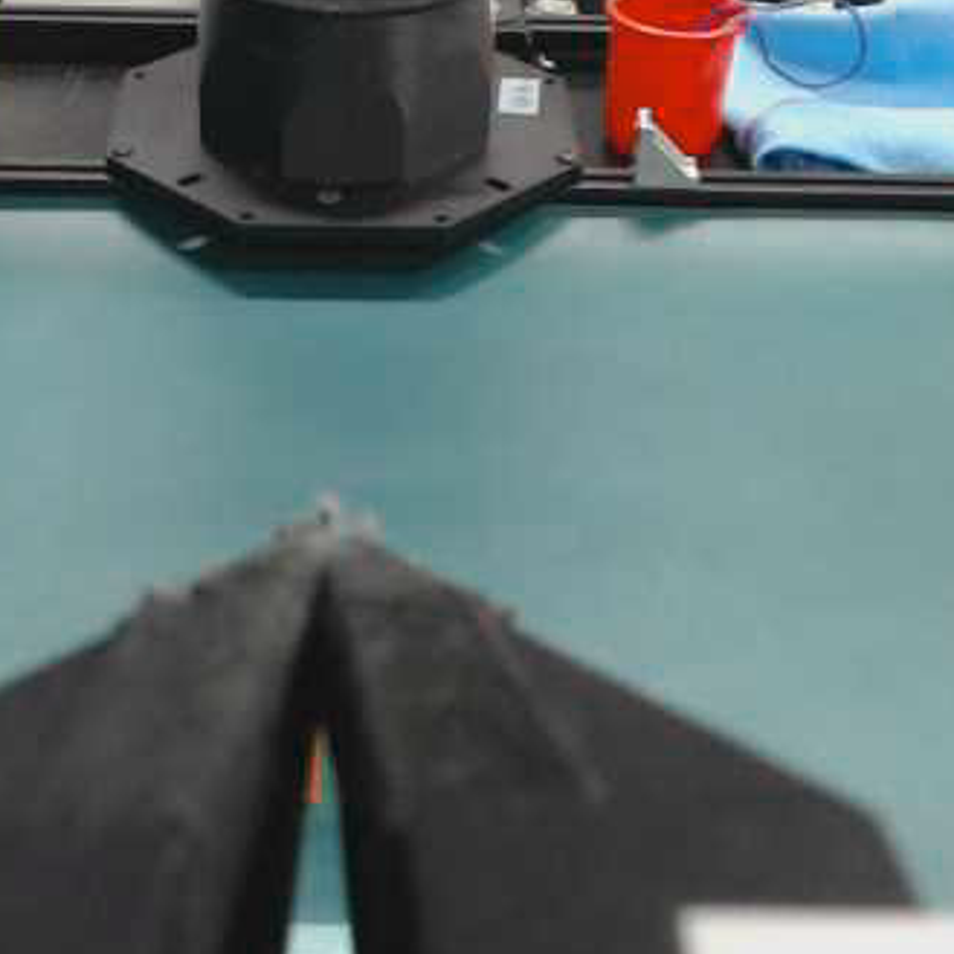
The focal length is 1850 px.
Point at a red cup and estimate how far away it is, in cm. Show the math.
Pixel: (674, 65)
Endpoints: (607, 64), (728, 76)
Span in the image = √((728 − 607)² + (76 − 64)²) = 122 px
Physical span ≈ 5.5 cm
Distance from the camera = focal length × physical span / span in the image = 1850 × 5.5 / 122 = 83.4 cm
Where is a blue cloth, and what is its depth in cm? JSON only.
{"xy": [891, 73], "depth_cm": 88.7}
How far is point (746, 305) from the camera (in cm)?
77.5
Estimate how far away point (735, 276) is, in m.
0.798
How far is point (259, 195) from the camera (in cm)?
77.4
